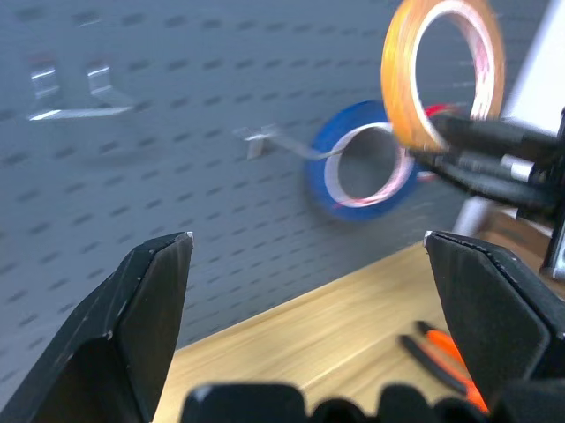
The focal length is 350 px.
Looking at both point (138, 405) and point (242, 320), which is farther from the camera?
point (242, 320)

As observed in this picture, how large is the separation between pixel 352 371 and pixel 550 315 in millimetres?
314

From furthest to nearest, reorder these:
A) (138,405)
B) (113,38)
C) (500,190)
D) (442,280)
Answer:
(113,38) > (500,190) > (442,280) > (138,405)

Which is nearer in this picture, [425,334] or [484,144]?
[484,144]

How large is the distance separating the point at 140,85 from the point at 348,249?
30.2 cm

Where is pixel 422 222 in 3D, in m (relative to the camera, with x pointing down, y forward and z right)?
(0.014, 0.507, 0.204)

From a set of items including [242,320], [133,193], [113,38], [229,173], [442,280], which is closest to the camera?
[442,280]

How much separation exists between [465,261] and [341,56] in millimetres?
248

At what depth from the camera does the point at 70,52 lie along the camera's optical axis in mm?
190

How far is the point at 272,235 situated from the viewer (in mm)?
348

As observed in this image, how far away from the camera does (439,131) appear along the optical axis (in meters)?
0.193

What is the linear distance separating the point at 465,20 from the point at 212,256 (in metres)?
0.259

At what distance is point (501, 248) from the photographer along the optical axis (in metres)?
0.082

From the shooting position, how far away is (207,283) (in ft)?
1.089

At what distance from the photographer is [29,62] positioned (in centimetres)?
18.3

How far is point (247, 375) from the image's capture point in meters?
0.329

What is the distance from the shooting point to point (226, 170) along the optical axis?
11.13 inches

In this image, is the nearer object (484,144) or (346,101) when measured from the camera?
(484,144)

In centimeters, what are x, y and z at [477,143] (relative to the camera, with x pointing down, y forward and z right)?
(-3.9, 19.0, 10.7)

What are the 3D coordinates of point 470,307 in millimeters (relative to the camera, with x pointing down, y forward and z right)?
(23, 84, 45)

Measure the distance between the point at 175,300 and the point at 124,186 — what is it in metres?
0.179

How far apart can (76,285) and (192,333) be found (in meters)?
0.128

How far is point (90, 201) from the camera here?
23.6 cm
